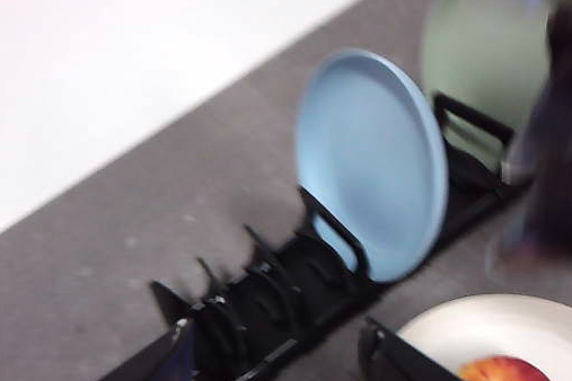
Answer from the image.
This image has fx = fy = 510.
**Would tapping the apple from the right move it closer to the middle of the image? Return JSON.**
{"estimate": "yes"}

**With sorted(objs, key=lambda o: -o.x), would the apple appear after or before a detection at the image's centre column? Return JSON.**
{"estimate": "before"}

